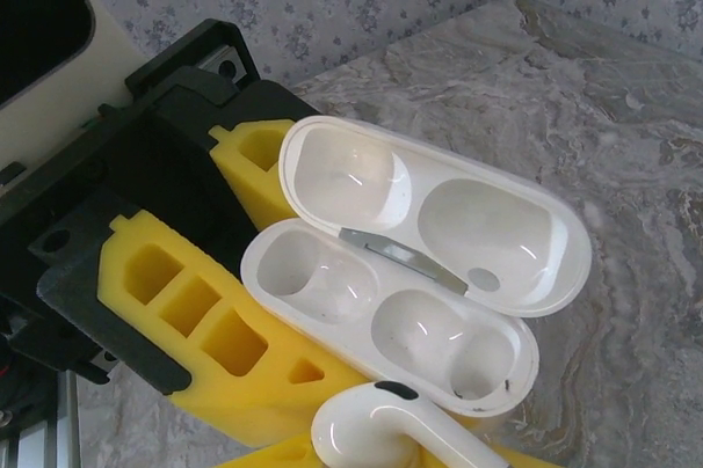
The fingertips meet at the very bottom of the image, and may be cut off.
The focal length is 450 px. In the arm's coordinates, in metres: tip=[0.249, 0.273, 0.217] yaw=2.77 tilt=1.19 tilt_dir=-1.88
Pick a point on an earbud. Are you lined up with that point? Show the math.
Earbud: at (369, 428)
Going straight down, the gripper lands at: (378, 449)
Gap right in the picture ≈ 0.003 m
Gap up in the picture ≈ -0.007 m, after correcting for the viewing angle (in raw pixels, the point is above the landing spot)
Picture right, in the arm's axes = (cos(yaw), sin(yaw)) = (cos(2.77), sin(2.77)) = (-0.932, 0.363)
Picture up, in the arm's axes = (-sin(yaw), cos(yaw)) = (-0.363, -0.932)
Move = gap right * picture right + gap up * picture up = 0.003 * (-0.932, 0.363) + (-0.007) * (-0.363, -0.932) = (0.000, 0.008) m
Target = tip + move = (0.249, 0.273) + (0.000, 0.008) = (0.249, 0.281) m
Length of the move = sqrt(0.000^2 + 0.008^2) = 0.008 m
Lined up (within 0.02 m)? 0.008 < 0.02, so yes
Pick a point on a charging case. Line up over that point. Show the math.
Charging case: at (419, 251)
Going straight down, the gripper lands at: (378, 449)
Gap right in the picture ≈ 0.013 m
Gap up in the picture ≈ 0.020 m
Picture right, in the arm's axes = (cos(yaw), sin(yaw)) = (cos(2.77), sin(2.77)) = (-0.932, 0.363)
Picture up, in the arm's axes = (-sin(yaw), cos(yaw)) = (-0.363, -0.932)
Move = gap right * picture right + gap up * picture up = 0.013 * (-0.932, 0.363) + 0.020 * (-0.363, -0.932) = (-0.019, -0.014) m
Target = tip + move = (0.249, 0.273) + (-0.019, -0.014) = (0.230, 0.259) m
Length of the move = sqrt((-0.019)^2 + (-0.014)^2) = 0.024 m
Lined up already (within 0.02 m)? 0.024 >= 0.02, so no
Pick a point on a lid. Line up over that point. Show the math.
Lid: at (470, 225)
Going straight down, the gripper lands at: (378, 449)
Gap right in the picture ≈ 0.023 m
Gap up in the picture ≈ 0.026 m
Picture right, in the arm's axes = (cos(yaw), sin(yaw)) = (cos(2.77), sin(2.77)) = (-0.932, 0.363)
Picture up, in the arm's axes = (-sin(yaw), cos(yaw)) = (-0.363, -0.932)
Move = gap right * picture right + gap up * picture up = 0.023 * (-0.932, 0.363) + 0.026 * (-0.363, -0.932) = (-0.031, -0.016) m
Target = tip + move = (0.249, 0.273) + (-0.031, -0.016) = (0.218, 0.257) m
Length of the move = sqrt((-0.031)^2 + (-0.016)^2) = 0.035 m
Lined up already (within 0.02 m)? 0.035 >= 0.02, so no
